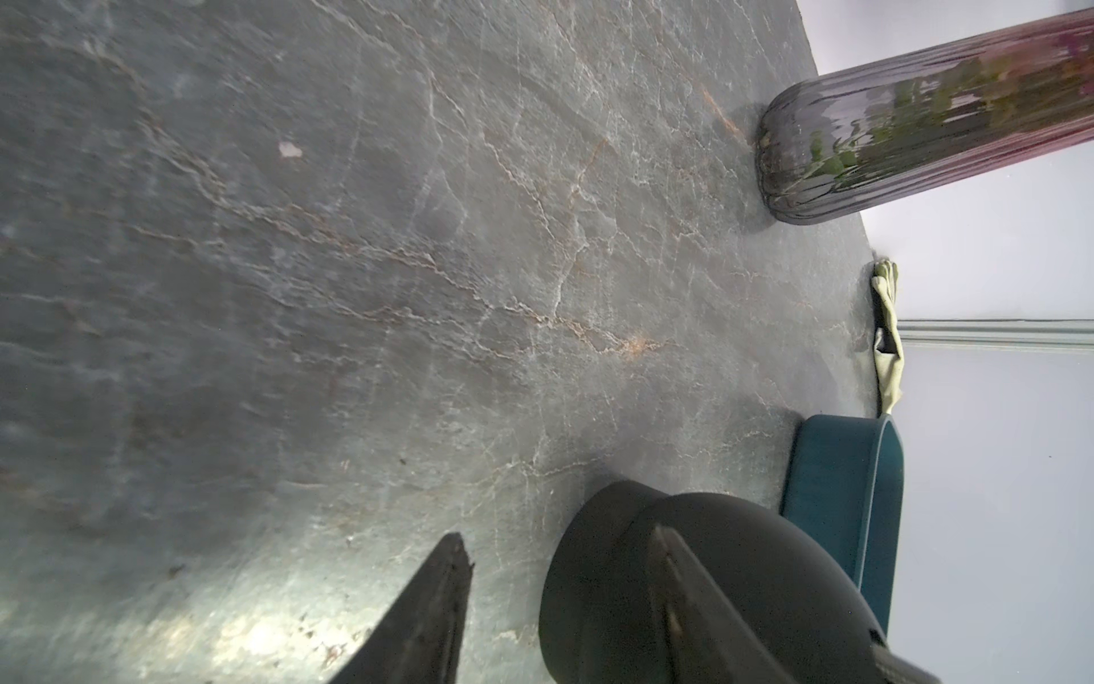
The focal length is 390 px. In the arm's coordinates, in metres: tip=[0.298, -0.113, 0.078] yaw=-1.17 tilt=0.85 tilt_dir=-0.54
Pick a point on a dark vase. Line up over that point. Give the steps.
Dark vase: at (879, 131)
Where the gripper would land: (437, 482)
Error right in the picture ≈ 0.273 m
Error up in the picture ≈ 0.178 m
Picture right, in the arm's axes = (cos(yaw), sin(yaw)) = (cos(-1.17), sin(-1.17)) = (0.390, -0.921)
Picture up, in the arm's axes = (-sin(yaw), cos(yaw)) = (0.921, 0.390)
Move = error right · picture right + error up · picture up = 0.273 · (0.390, -0.921) + 0.178 · (0.921, 0.390) = (0.270, -0.182) m
Goal = tip + move = (0.298, -0.113) + (0.270, -0.182) = (0.568, -0.295) m
Length of the move = √(0.270² + (-0.182)²) = 0.326 m
Lined up already (within 0.02 m)? 0.326 ≥ 0.02, so no
